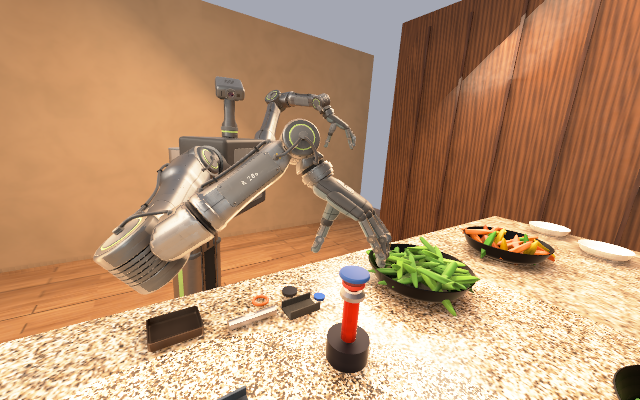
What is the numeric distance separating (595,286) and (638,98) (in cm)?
160.8

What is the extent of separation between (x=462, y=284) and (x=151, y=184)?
129.82 inches

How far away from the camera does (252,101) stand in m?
3.461

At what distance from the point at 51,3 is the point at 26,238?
2.185 m

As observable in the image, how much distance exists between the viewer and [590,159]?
1932mm

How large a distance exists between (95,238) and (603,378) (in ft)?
12.609

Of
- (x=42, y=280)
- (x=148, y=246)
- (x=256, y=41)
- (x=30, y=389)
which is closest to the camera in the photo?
(x=148, y=246)

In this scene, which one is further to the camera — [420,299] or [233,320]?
[420,299]

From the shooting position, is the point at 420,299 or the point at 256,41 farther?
the point at 256,41

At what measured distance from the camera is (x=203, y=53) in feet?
9.933

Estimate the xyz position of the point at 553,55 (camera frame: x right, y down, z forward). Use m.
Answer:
(1.840, -1.139, 2.053)

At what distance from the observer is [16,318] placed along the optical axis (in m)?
1.945

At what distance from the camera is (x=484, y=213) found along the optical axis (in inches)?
101.06

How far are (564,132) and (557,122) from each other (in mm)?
107

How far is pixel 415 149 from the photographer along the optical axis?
3148mm

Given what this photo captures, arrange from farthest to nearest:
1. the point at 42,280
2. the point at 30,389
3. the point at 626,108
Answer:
the point at 42,280
the point at 626,108
the point at 30,389

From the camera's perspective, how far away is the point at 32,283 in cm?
237.2

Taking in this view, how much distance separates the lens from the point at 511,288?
0.965 metres

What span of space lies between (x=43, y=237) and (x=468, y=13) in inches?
187.37

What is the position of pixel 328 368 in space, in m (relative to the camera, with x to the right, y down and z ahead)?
(0.019, 0.376, 0.582)

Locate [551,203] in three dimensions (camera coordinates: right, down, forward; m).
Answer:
(1.899, 0.029, 2.138)

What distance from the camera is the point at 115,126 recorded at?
2735 mm
